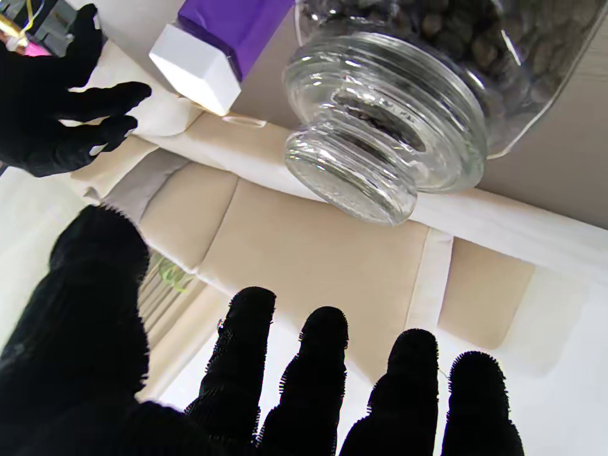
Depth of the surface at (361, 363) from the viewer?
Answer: about 40 cm
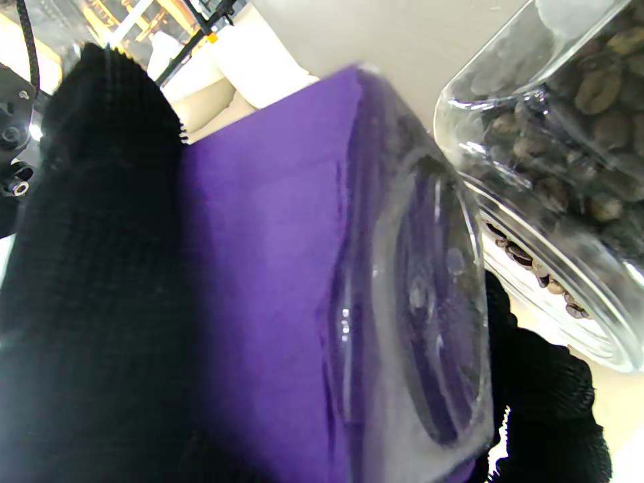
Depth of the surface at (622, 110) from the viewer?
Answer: about 8 cm
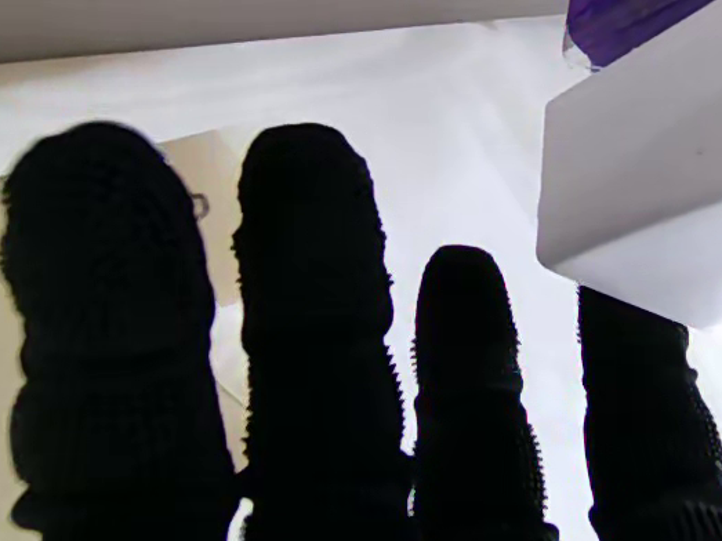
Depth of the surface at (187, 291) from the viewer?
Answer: about 8 cm
